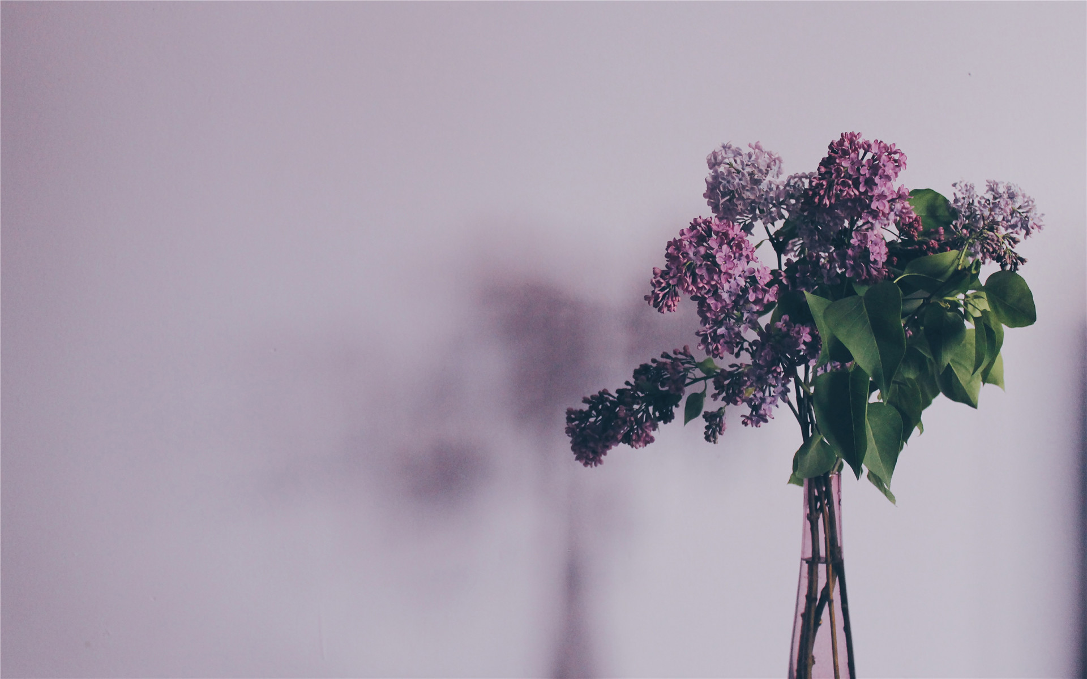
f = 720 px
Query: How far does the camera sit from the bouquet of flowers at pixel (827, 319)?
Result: 571 millimetres.
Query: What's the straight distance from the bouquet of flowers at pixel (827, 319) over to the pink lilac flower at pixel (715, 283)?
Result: 94 millimetres.
